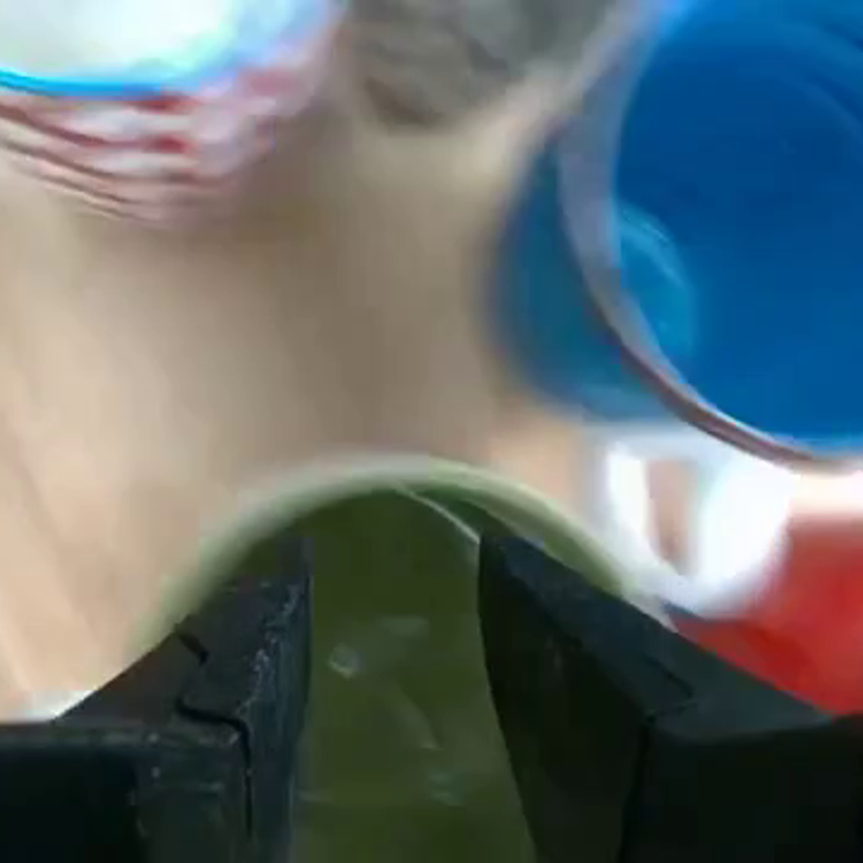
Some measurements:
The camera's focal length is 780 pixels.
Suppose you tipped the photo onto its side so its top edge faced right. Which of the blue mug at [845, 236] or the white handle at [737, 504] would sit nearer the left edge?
the white handle
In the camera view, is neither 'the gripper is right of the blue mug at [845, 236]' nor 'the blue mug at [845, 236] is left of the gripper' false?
no
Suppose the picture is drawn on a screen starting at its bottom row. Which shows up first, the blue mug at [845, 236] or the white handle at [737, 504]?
the white handle
